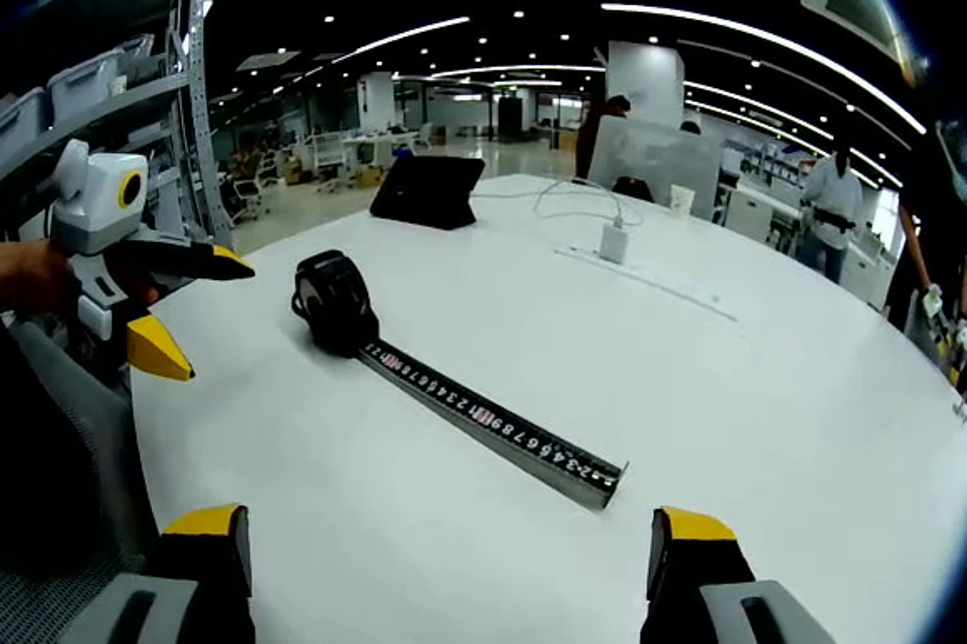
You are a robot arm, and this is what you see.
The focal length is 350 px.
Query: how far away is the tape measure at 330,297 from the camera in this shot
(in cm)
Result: approx. 28.7 cm
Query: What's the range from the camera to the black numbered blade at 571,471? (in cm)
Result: approx. 19.6 cm
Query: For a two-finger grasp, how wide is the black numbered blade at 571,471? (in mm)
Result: approx. 28 mm
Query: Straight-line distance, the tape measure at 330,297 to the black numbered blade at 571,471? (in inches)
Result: approx. 9.0 in
